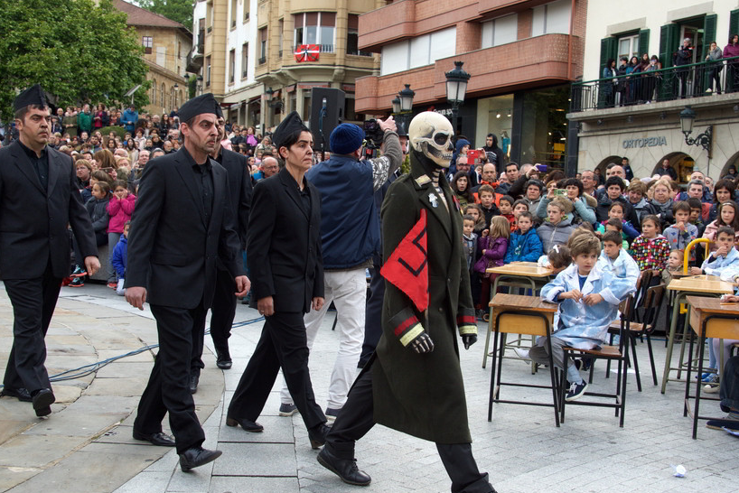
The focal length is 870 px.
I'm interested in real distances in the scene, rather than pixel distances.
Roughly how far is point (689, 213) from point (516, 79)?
18526 millimetres

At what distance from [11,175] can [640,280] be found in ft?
20.0

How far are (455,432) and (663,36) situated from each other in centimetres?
2299

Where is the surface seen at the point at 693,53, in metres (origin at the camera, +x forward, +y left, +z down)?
(24.06, -8.99, -5.35)

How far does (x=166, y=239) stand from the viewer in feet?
16.6

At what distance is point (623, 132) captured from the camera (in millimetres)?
25954

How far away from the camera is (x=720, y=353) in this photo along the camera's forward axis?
7173 mm

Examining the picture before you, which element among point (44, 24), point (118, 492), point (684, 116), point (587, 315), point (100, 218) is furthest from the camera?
point (44, 24)

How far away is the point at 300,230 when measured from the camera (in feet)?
18.4

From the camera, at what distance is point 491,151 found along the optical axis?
1771 centimetres

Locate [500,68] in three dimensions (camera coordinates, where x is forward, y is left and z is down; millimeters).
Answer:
(29547, -4435, -6058)

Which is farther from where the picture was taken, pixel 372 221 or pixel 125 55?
pixel 125 55

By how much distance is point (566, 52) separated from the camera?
2749 centimetres

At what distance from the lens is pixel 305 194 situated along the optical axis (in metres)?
5.75

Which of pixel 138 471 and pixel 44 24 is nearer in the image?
pixel 138 471

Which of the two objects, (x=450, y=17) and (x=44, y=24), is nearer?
(x=450, y=17)

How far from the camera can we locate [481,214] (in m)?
12.3

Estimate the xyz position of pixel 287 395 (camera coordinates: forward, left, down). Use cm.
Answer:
(631, 60, 108)

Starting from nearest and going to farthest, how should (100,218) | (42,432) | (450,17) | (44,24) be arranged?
1. (42,432)
2. (100,218)
3. (450,17)
4. (44,24)

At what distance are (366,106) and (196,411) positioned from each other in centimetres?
3244

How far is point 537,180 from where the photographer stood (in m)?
13.1

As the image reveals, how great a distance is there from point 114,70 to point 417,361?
136 ft

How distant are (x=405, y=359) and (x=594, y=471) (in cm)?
166
